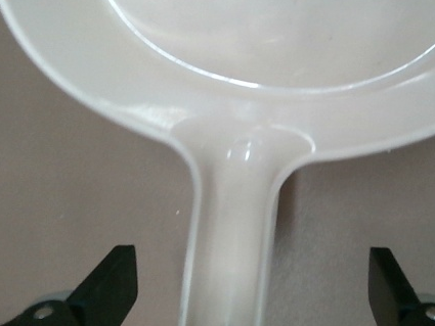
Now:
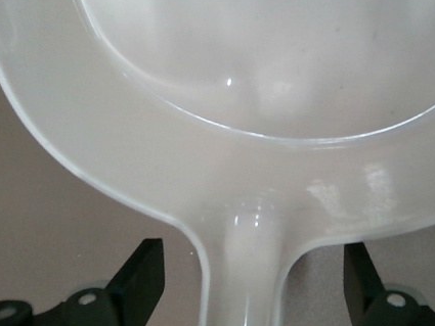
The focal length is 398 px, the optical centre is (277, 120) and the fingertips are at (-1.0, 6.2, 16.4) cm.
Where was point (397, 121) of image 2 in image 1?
[383, 71]
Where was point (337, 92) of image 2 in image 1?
[326, 43]
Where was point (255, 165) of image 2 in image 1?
[247, 108]
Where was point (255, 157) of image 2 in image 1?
[247, 103]
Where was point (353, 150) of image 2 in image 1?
[341, 98]
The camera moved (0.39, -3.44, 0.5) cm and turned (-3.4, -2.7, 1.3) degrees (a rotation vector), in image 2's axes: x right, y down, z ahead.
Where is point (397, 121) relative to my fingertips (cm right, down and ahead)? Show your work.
Match in image 1: (383, 71)
Lens distortion: small
Without the rotation = (383, 71) rotated by (3.4, 2.7, -1.3) degrees = (403, 43)
Shift in y = 43 - 121 = -78 px
Pixels from centre = 43 - 120 = -77 px
Depth = (focal length * move down - pixels from centre * move ahead) / shift = (398 * (-3.44) - (-77) * 0.5) / (-78) = (-1369.12 - (-38.5)) / (-78) = -1330.62 / (-78) = 17.1 cm
Right of the camera = (x - centre x) * depth / focal length = (397 - 277) * 17.1 / 398 = 5.2 cm
Down from the camera = (y - centre y) * depth / focal length = (121 - 120) * 17.1 / 398 = 0.0 cm
Offset = (right, down, depth) - fingertips = (5.2, 0.0, 17.1) - (-1.0, 6.2, 16.4) = (6.2, -6.2, 0.7) cm
Would the fingertips close on that exact spot? no
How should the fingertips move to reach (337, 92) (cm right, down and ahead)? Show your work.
Match in image 1: (326, 43)
Lens distortion: small
Without the rotation = (326, 43) rotated by (3.4, 2.7, -1.3) degrees = (344, 16)
Shift in y = 16 - 92 = -76 px
Pixels from centre = 16 - 120 = -104 px
Depth = (focal length * move down - pixels from centre * move ahead) / shift = (398 * (-3.44) - (-104) * 0.5) / (-76) = (-1369.12 - (-52)) / (-76) = -1317.12 / (-76) = 17.3 cm
Right of the camera = (x - centre x) * depth / focal length = (337 - 277) * 17.3 / 398 = 2.6 cm
Down from the camera = (y - centre y) * depth / focal length = (92 - 120) * 17.3 / 398 = -1.2 cm
Offset = (right, down, depth) - fingertips = (2.6, -1.2, 17.3) - (-1.0, 6.2, 16.4) = (3.6, -7.4, 0.9) cm
Would the fingertips close on that exact spot? no
